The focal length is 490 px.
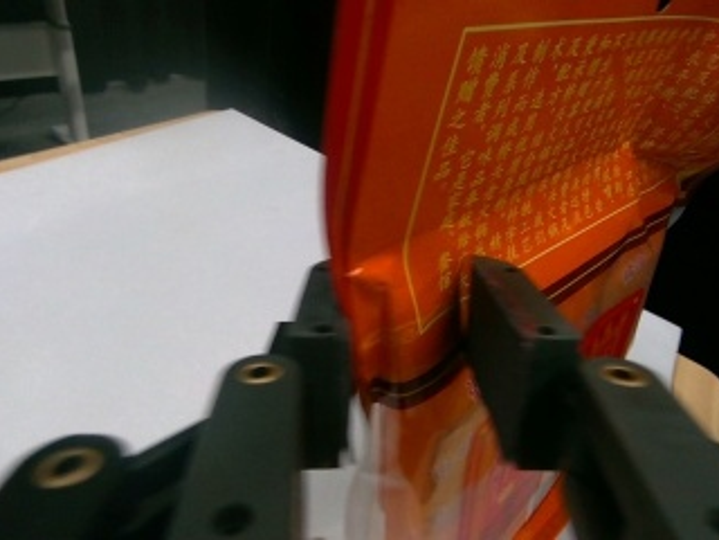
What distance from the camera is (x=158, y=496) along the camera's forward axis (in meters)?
0.06

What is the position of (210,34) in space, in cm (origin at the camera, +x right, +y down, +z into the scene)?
(-44.9, -70.6, 146.4)

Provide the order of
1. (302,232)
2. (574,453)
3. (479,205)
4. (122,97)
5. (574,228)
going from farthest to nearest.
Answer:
(122,97)
(302,232)
(574,228)
(479,205)
(574,453)

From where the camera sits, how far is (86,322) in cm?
29.2

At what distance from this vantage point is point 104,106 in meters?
1.71

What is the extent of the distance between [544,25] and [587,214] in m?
0.06

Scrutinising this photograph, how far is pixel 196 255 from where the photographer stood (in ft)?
1.17

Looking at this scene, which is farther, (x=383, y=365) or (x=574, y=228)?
(x=574, y=228)

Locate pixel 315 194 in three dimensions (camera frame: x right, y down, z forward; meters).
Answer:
(-0.041, -0.070, 0.455)

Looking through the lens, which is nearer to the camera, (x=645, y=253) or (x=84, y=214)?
(x=645, y=253)

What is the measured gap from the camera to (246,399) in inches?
2.50

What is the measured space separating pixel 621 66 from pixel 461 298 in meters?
0.07

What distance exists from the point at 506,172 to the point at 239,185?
1.199 ft

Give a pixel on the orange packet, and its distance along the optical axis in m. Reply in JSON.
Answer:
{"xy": [515, 169], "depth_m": 0.109}

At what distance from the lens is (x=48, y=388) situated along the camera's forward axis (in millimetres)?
255

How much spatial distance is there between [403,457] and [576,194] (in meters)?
0.09

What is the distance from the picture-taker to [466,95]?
2.96 inches

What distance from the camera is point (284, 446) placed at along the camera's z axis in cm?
5.5
